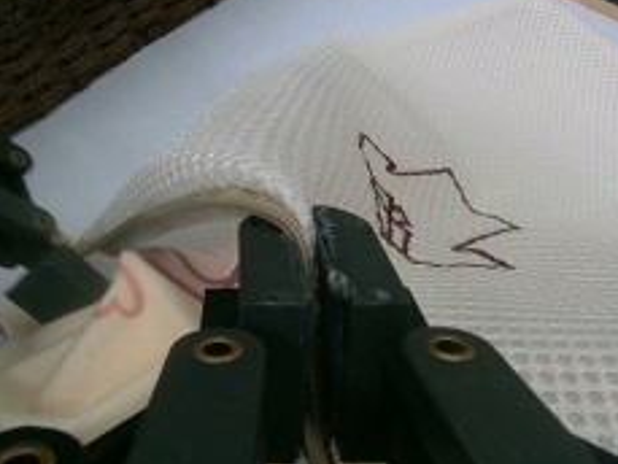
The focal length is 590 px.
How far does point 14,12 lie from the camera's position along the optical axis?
0.881 feet

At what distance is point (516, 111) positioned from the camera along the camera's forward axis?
29.1cm

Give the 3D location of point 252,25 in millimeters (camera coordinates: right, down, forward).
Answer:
(-35, -125, 355)

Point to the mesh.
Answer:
[559, 187]

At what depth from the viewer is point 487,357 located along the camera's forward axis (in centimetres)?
7.3

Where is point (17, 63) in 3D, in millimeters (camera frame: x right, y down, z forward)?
(-146, -84, 284)

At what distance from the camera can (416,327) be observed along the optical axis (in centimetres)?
7.9

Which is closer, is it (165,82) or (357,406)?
(357,406)

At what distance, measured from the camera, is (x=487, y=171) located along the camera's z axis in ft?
0.901

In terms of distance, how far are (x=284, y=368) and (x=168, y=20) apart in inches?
12.26

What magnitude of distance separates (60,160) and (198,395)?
26.8 centimetres

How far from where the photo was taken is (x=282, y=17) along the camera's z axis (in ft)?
1.176

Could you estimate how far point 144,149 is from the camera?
11.84 inches

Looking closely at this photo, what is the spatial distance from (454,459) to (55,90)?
1.016ft

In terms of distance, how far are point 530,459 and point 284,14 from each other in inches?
13.46

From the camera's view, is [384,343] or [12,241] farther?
[12,241]

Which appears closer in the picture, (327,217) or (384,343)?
(384,343)

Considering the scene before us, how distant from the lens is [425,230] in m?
0.250
